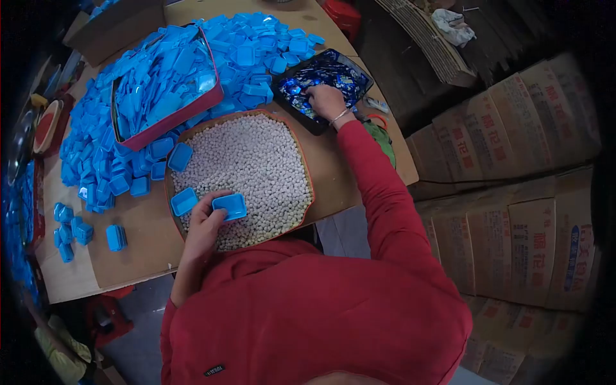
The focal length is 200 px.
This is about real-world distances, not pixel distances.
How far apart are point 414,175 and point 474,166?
2.217 ft

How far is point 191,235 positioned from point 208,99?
0.830 feet

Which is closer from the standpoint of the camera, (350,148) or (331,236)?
(350,148)

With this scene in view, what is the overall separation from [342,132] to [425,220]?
0.88 meters

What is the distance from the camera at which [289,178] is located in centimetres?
41.9

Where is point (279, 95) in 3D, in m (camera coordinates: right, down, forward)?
(-0.077, -0.286, 0.485)

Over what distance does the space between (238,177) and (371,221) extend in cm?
27.6

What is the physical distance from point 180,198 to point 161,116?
0.17 metres

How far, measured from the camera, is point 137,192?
1.113 ft

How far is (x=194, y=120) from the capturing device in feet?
1.17

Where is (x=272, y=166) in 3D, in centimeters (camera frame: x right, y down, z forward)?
(-7.5, -7.1, 41.8)

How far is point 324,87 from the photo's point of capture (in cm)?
39.9

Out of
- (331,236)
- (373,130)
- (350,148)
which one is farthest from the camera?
(331,236)

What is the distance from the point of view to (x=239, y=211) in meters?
0.34

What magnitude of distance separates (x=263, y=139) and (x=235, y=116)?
0.09 m

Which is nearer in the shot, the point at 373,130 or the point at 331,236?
the point at 373,130

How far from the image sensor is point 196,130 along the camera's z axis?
1.238 ft

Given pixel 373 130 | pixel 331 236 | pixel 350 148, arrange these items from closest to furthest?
pixel 350 148 → pixel 373 130 → pixel 331 236

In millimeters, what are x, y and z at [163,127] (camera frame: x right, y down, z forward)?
(-294, -147, 303)

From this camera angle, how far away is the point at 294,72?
1.602 feet

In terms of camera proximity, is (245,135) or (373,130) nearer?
(245,135)

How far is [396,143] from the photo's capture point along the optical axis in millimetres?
553

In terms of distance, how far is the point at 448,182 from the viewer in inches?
42.61
